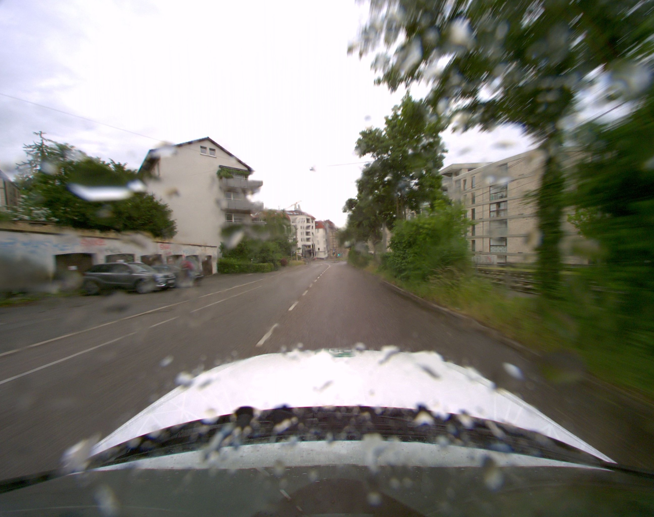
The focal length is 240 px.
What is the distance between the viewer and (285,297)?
9.79m

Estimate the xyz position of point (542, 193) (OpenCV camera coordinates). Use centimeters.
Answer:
(390, -115, 452)

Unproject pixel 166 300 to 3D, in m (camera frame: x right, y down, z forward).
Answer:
(-6.93, 1.80, 10.26)

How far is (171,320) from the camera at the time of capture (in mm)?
6772

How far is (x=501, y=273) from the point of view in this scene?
23.1 ft

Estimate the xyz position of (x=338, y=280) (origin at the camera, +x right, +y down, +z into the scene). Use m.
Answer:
(0.51, 1.56, 16.69)

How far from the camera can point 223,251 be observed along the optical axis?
29368 mm

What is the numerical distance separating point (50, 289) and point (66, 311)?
5.50 metres

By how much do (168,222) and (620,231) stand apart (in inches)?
1143

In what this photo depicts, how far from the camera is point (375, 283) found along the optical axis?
544 inches

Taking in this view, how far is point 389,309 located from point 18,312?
12.3 meters

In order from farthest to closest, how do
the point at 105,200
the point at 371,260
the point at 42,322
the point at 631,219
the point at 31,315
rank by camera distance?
1. the point at 371,260
2. the point at 105,200
3. the point at 31,315
4. the point at 42,322
5. the point at 631,219

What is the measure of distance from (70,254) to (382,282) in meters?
16.7

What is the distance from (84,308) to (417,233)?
12459mm

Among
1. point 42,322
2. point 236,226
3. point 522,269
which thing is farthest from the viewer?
point 236,226

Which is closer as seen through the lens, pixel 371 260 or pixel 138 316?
pixel 138 316

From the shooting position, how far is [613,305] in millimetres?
3363

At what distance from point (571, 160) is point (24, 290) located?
59.8 ft

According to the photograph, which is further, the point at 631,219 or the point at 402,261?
the point at 402,261

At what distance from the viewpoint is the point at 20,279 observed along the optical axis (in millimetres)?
10544

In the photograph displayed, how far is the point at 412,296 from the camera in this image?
9158 millimetres

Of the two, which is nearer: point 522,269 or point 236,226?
point 522,269

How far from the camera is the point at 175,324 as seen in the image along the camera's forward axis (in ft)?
20.7
